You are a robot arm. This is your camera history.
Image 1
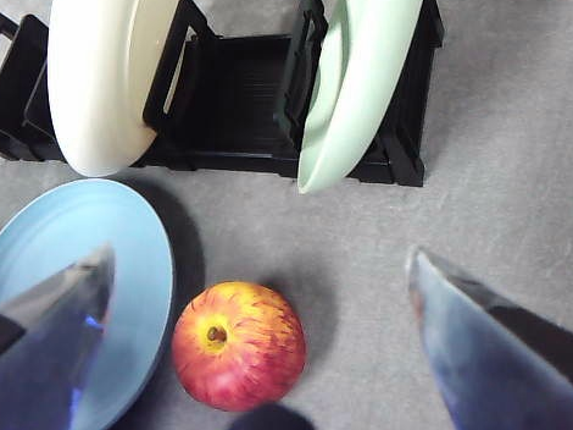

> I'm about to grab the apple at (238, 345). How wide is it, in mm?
73 mm
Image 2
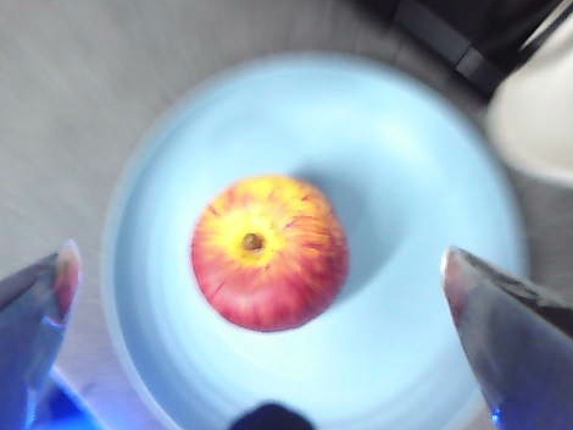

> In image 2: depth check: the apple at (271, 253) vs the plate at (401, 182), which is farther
the plate
